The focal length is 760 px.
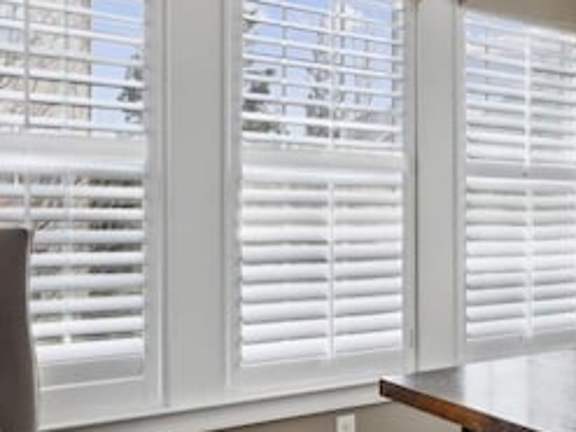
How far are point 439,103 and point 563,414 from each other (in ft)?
5.48

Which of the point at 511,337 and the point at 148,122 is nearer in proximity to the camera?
the point at 148,122

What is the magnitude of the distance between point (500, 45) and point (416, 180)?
793mm

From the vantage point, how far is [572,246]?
352 cm

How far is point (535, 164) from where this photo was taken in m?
3.41

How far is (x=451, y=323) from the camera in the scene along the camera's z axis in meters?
3.20

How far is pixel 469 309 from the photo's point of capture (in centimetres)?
324

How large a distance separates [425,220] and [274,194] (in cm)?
68

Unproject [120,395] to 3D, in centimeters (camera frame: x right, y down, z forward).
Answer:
(-53, 60, 266)

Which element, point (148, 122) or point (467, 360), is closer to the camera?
point (148, 122)

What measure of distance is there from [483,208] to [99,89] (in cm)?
164

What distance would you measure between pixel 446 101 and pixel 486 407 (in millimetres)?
1611

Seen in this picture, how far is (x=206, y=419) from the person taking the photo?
2.77 metres

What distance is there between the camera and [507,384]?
2208mm

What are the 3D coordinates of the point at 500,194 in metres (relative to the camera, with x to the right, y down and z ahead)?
(0.97, -0.10, 3.34)

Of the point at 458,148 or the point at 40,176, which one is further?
the point at 458,148

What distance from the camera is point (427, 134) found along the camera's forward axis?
3.16 meters

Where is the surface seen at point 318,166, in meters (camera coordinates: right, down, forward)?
(0.13, -0.19, 2.95)

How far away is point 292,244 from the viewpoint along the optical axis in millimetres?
2911

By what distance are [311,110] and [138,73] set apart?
0.63 metres

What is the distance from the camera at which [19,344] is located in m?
2.28
